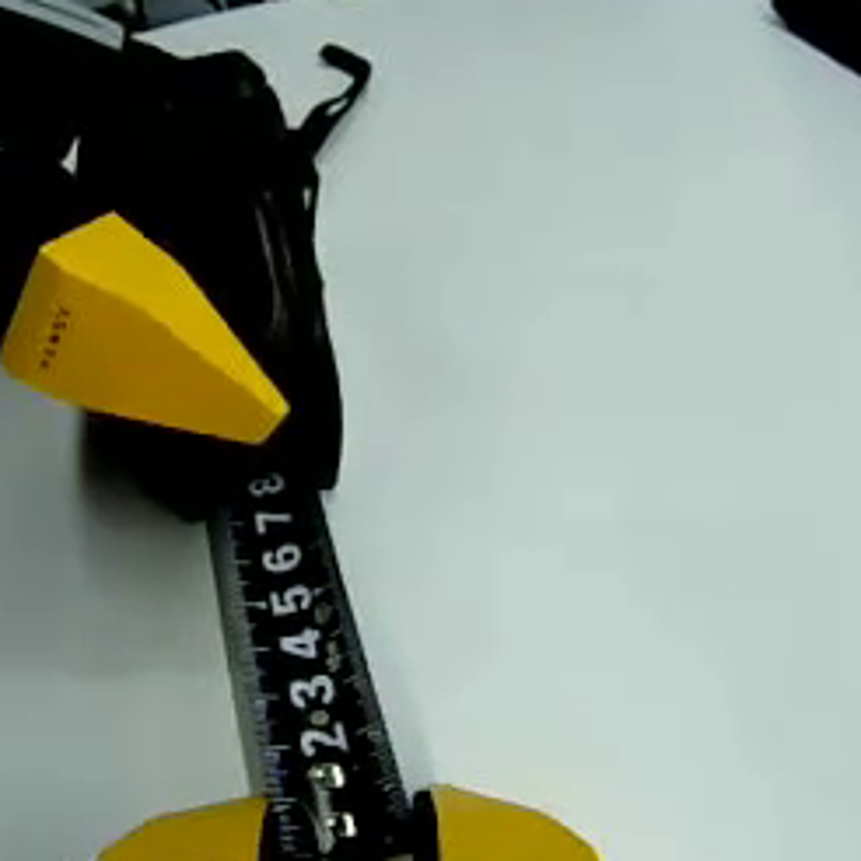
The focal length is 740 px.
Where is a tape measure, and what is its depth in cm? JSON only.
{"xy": [306, 691], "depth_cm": 11.7}
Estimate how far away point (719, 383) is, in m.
0.191
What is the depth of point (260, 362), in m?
0.149
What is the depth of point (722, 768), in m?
0.127
